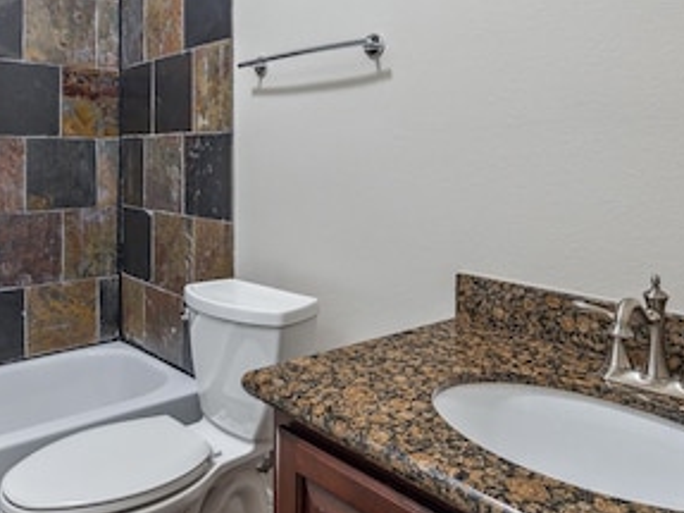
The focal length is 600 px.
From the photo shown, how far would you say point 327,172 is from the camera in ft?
5.41

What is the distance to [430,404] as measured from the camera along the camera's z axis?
909 millimetres

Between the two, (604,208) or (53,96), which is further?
(53,96)

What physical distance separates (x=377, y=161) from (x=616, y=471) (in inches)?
32.1

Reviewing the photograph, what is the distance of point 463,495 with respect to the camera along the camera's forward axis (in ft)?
2.28

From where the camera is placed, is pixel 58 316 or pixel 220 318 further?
pixel 58 316

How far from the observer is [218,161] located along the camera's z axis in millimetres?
1989

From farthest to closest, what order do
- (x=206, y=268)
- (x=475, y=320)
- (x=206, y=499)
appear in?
(x=206, y=268)
(x=206, y=499)
(x=475, y=320)

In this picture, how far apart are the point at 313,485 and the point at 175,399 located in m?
1.26

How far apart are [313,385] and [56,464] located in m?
0.86

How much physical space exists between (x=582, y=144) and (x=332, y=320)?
0.78 meters

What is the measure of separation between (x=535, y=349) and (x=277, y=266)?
843 millimetres

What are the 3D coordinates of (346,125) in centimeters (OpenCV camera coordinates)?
(0, -35, 158)

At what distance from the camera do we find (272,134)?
179 cm

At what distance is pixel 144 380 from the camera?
232 centimetres

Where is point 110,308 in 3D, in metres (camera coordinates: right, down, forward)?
(-1.03, 0.23, 2.54)

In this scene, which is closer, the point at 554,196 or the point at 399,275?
the point at 554,196

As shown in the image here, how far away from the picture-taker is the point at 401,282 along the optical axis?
150 centimetres

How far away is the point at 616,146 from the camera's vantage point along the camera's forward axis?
114cm

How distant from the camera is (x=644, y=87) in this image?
1.10 meters

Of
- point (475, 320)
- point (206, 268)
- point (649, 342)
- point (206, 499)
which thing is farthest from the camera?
point (206, 268)

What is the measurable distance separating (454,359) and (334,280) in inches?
24.0

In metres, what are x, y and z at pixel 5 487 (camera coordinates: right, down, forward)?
(-0.77, 0.52, 1.31)
